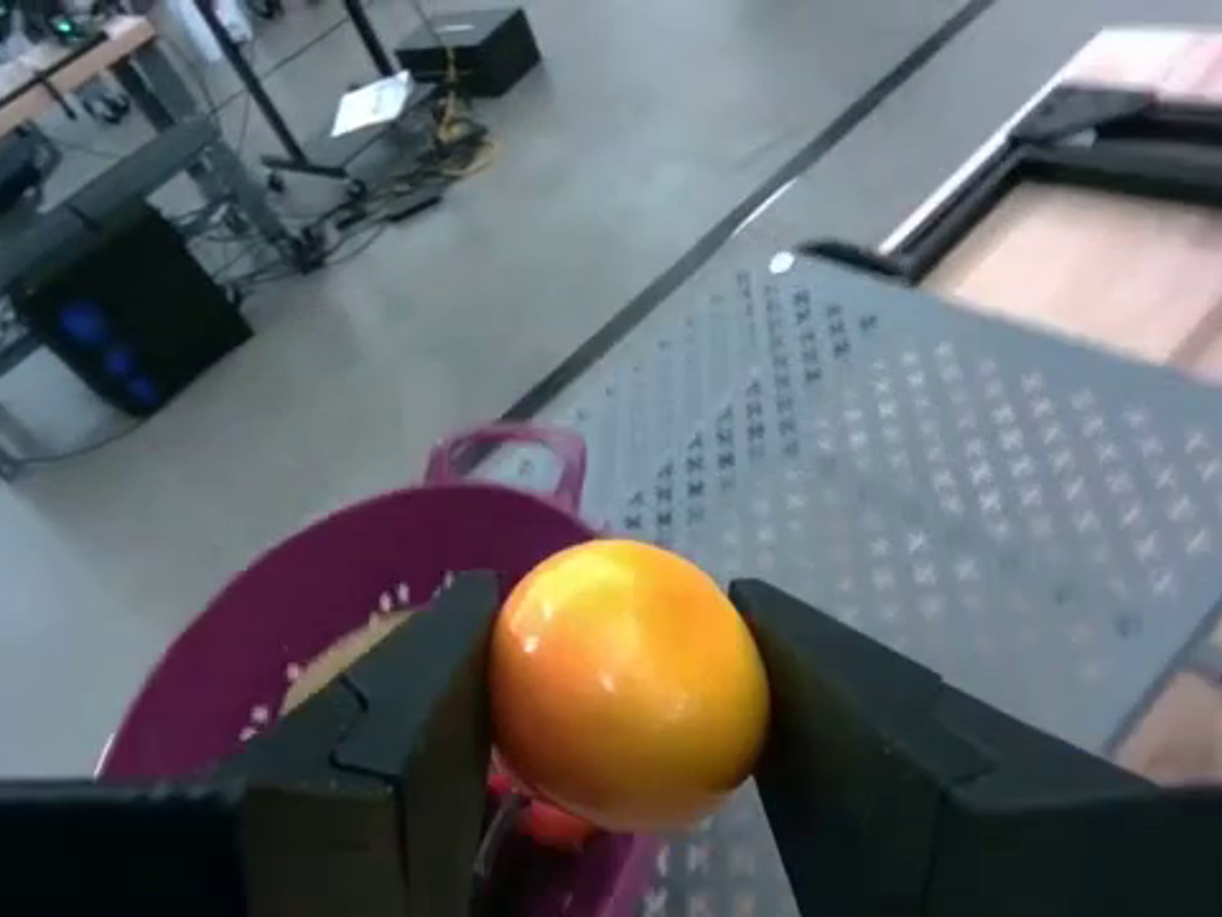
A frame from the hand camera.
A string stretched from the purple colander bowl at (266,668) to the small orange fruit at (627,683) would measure 19.3 centimetres.
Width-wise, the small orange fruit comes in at 2.8 centimetres.
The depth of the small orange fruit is 7.6 centimetres.
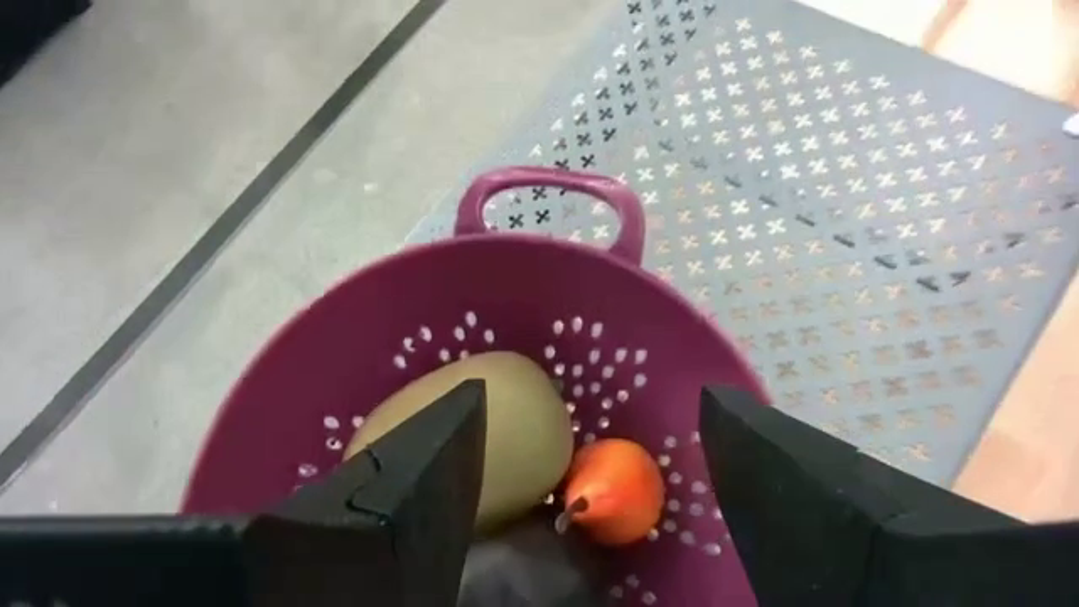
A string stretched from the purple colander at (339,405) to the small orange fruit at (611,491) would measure 8.6 centimetres.
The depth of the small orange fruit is 16.5 centimetres.
